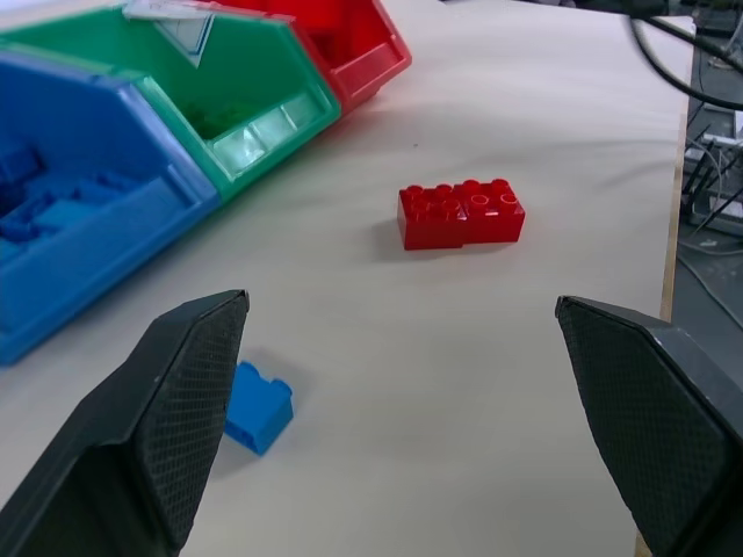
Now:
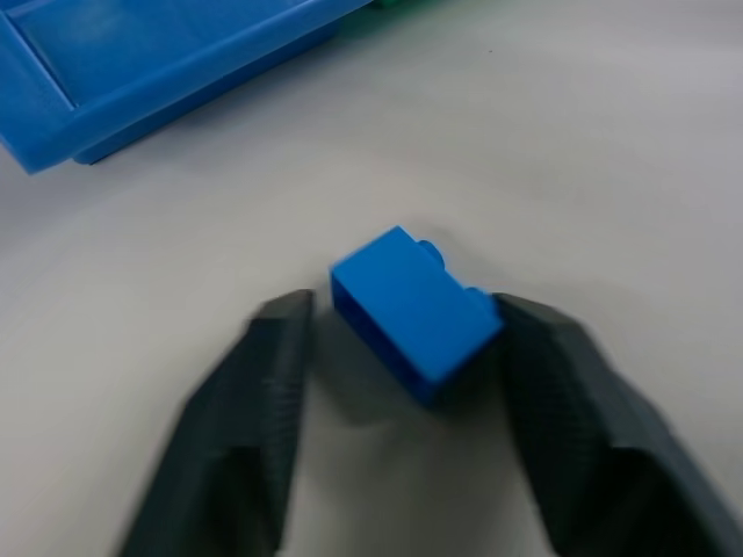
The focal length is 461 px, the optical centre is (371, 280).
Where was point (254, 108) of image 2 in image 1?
[142, 295]
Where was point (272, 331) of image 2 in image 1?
on the gripper
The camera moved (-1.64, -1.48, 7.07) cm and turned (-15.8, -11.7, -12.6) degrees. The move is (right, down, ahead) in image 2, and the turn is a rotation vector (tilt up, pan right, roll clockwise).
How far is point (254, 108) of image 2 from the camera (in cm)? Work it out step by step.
In image 1: (142, 295)
Lens distortion: small
Corrected for the turn = (142, 295) rotated by (15.8, 11.7, 12.6) degrees = (259, 131)
Parallax in y = 131 − 108 = 23 px
Pixels from centre = 131 − 280 = -149 px
Depth = (focal length × move down − pixels from centre × move ahead) / parallax = (461 × (-1.48) − (-149) × 7.07) / 23 = (-682.28 − (-1053.43)) / 23 = 371.15 / 23 = 16.1 cm
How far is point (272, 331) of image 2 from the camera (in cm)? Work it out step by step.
In image 1: it moves with the camera, so can't triangulate
Depth ≈ 8.7 cm
